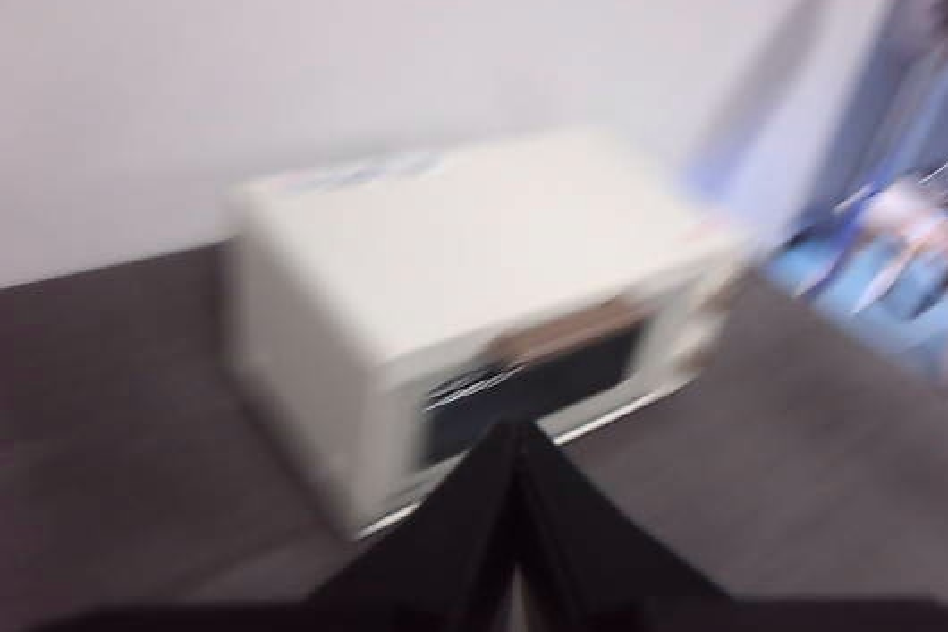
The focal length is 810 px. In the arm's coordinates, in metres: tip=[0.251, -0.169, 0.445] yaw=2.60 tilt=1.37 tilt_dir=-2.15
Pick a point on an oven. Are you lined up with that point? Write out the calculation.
Oven: pixel (467, 308)
Spot straight below the gripper: below the image
Offset right in the image ≈ 0.010 m
Offset up in the image ≈ 0.346 m
Image right, in the arm's axes = (cos(yaw), sin(yaw)) = (cos(2.60), sin(2.60)) = (-0.857, 0.516)
Image up, in the arm's axes = (-sin(yaw), cos(yaw)) = (-0.516, -0.857)
Move = offset right * image right + offset up * image up = 0.010 * (-0.857, 0.516) + 0.346 * (-0.516, -0.857) = (-0.187, -0.291) m
Target = tip + move = (0.251, -0.169) + (-0.187, -0.291) = (0.064, -0.460) m
Distance to move = sqrt((-0.187)^2 + (-0.291)^2) = 0.346 m
Lined up (within 0.02 m)? 0.346 >= 0.02, so no
